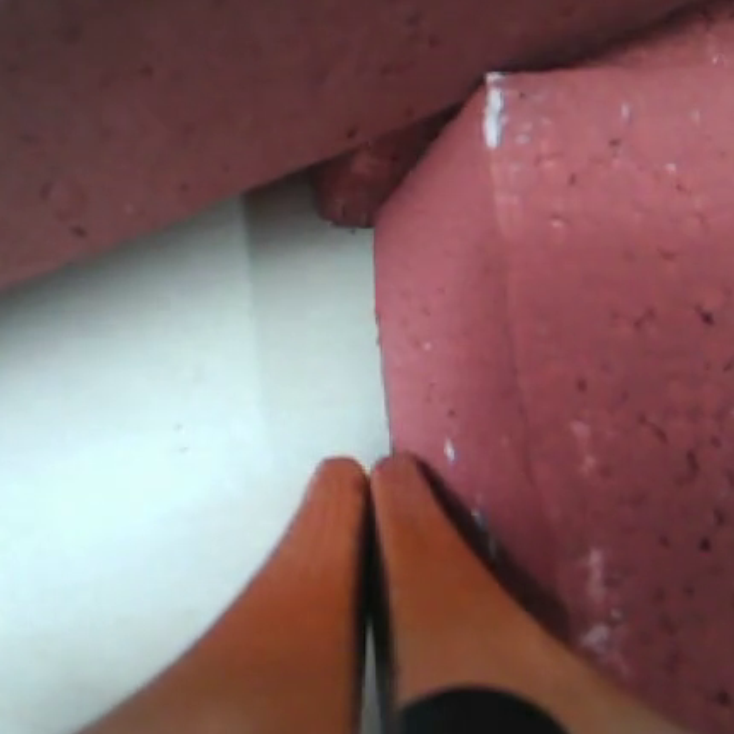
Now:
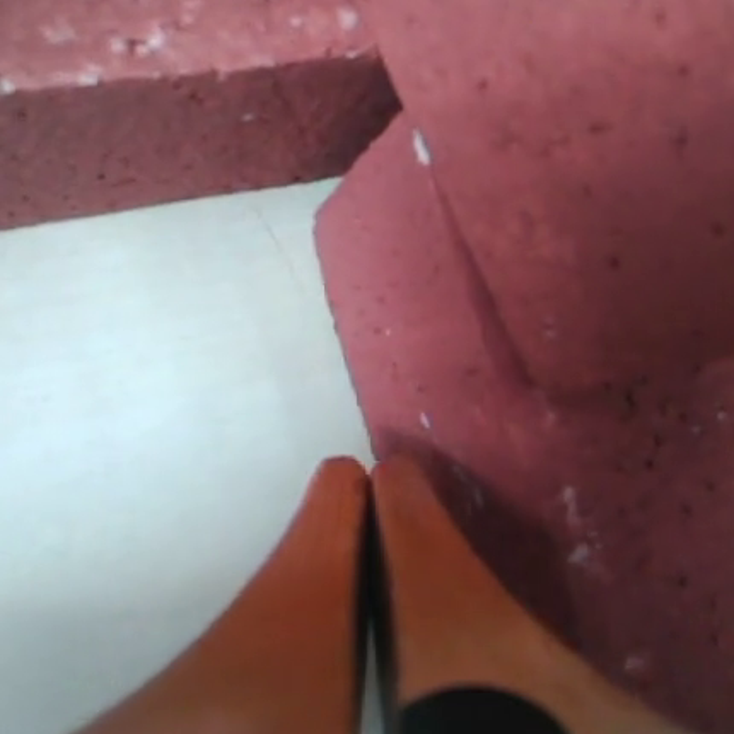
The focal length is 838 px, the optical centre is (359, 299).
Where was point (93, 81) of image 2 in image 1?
moved
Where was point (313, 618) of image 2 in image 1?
on the gripper
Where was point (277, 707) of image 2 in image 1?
on the gripper
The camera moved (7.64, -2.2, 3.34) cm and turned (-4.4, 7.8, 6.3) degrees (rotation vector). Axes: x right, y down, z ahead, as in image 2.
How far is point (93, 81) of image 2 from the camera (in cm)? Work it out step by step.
Same point in image 1: it moved, so can't triangulate
Depth: about 9.0 cm
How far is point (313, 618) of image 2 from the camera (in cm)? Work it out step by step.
Same point in image 1: it moves with the camera, so can't triangulate
Depth: about 7.7 cm
